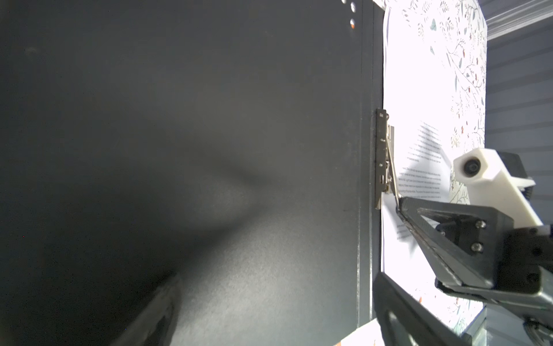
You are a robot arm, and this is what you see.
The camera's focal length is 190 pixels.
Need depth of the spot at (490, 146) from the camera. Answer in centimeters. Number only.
55.5
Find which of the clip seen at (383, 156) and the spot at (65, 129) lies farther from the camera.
clip seen at (383, 156)
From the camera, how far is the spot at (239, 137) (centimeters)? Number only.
11.4
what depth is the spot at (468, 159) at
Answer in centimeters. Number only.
21.6
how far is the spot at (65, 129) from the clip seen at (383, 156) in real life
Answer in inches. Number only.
9.1
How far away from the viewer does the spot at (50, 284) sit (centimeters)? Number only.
7.3
